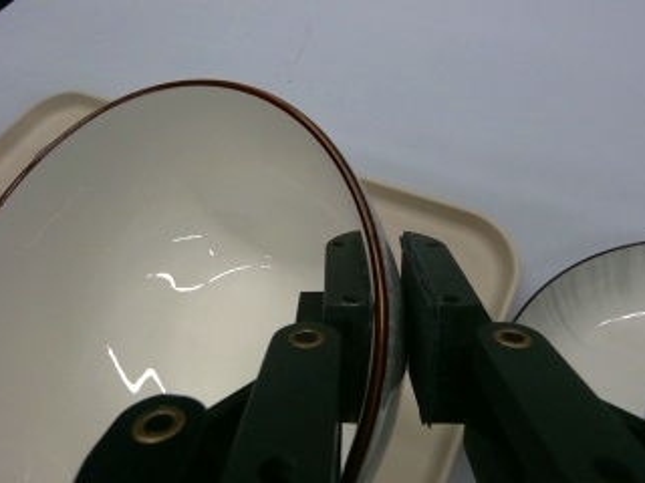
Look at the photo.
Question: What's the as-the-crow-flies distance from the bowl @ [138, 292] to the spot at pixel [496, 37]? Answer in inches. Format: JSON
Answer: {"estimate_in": 11.5}

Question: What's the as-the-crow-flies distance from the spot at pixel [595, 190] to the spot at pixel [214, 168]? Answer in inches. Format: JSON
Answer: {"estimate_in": 7.9}

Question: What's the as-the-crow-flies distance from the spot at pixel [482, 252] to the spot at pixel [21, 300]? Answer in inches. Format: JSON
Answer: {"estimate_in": 7.7}

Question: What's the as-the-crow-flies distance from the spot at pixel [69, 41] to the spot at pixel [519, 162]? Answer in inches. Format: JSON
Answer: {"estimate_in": 16.5}

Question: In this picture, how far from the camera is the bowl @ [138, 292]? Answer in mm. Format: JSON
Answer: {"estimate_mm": 168}

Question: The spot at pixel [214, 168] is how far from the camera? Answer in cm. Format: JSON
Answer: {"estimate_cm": 15.2}

